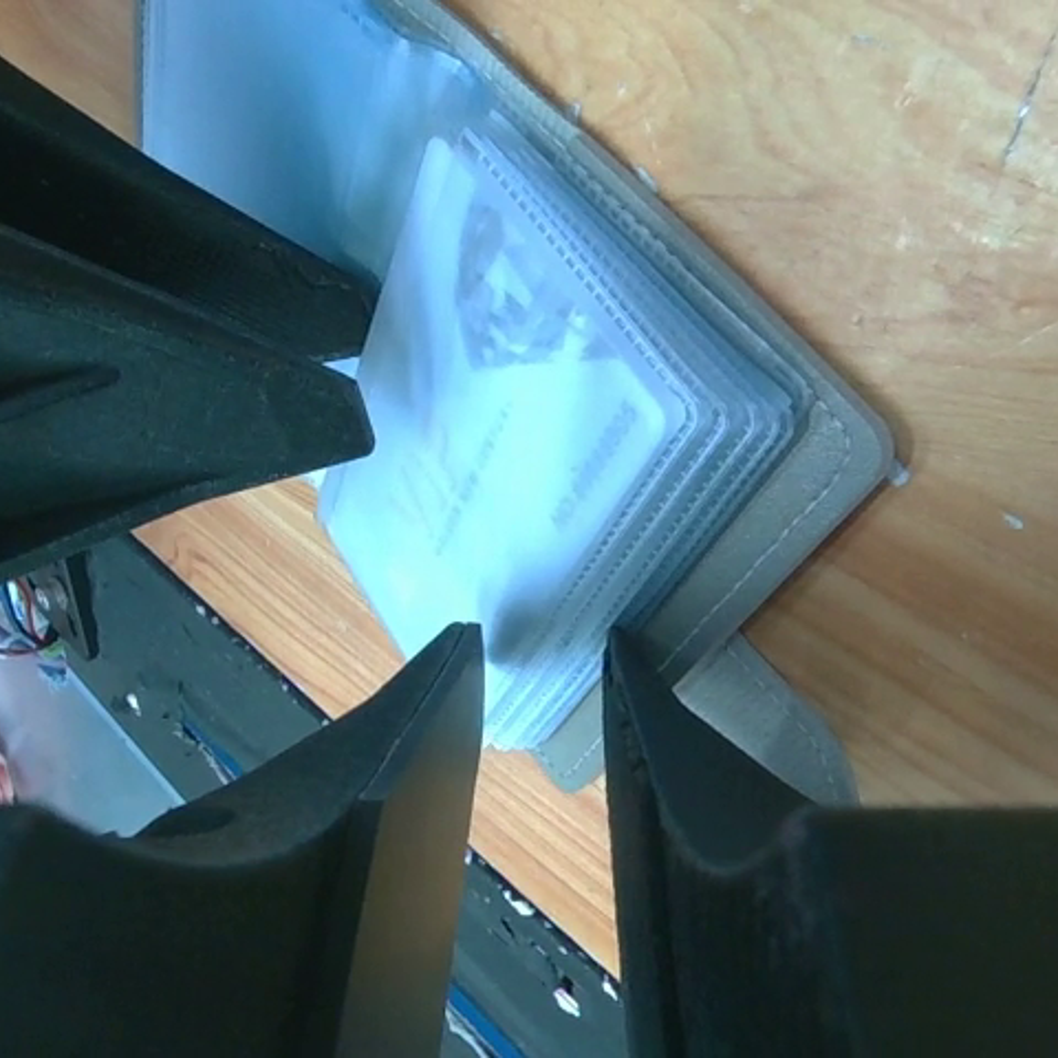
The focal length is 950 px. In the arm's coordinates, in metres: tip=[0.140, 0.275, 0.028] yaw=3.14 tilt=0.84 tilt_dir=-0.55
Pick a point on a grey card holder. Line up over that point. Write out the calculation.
Grey card holder: at (298, 89)
Going straight down, the gripper lands at: (534, 648)
Gap right in the picture ~ -0.052 m
Gap up in the picture ~ 0.079 m
Picture right, in the arm's axes = (cos(yaw), sin(yaw)) = (cos(3.14), sin(3.14)) = (-1.000, 0.002)
Picture up, in the arm's axes = (-sin(yaw), cos(yaw)) = (-0.002, -1.000)
Move = gap right * picture right + gap up * picture up = -0.052 * (-1.000, 0.002) + 0.079 * (-0.002, -1.000) = (0.052, -0.079) m
Target = tip + move = (0.140, 0.275) + (0.052, -0.079) = (0.192, 0.196) m
Length of the move = sqrt(0.052**2 + (-0.079)**2) = 0.095 m
Lined up already (within 0.02 m)? 0.095 >= 0.02, so no
